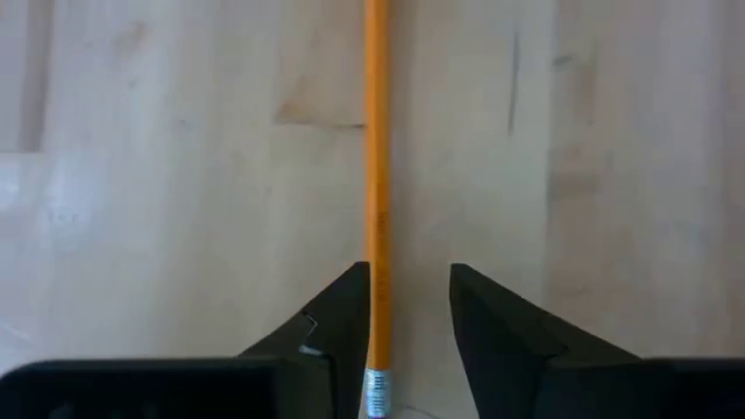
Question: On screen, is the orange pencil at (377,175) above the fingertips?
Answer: yes

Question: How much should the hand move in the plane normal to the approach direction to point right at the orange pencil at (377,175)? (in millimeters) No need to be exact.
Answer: 10 mm left / 24 mm up

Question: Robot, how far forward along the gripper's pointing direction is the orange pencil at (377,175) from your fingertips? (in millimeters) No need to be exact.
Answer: about 29 mm

